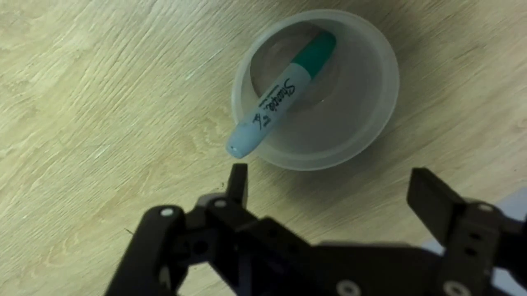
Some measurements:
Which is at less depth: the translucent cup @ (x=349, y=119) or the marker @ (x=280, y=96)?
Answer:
The marker
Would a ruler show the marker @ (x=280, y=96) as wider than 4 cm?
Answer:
Nope
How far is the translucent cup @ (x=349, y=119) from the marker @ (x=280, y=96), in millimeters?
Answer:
88 mm
